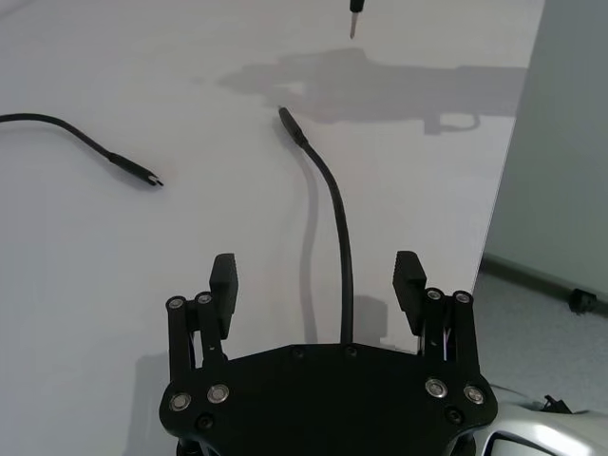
depth from camera for the point at (24, 236)
1. 22 cm
2. 42 cm
1
Check which of the point at (502, 219) and the point at (132, 361) is farther from the camera.
1. the point at (502, 219)
2. the point at (132, 361)
1
Compared with the point at (426, 370), is the point at (248, 184) closer to the camera?
1. Yes
2. No
2
How far off is the point at (514, 181) from whoever took this picture?
1. 82 cm
2. 176 cm
1
Looking at this photo, what's the depth of the point at (20, 15)?
1. 41 cm
2. 83 cm
1
How far is the point at (248, 184) away from the point at (514, 181)?
1. 78 cm
2. 140 cm
1
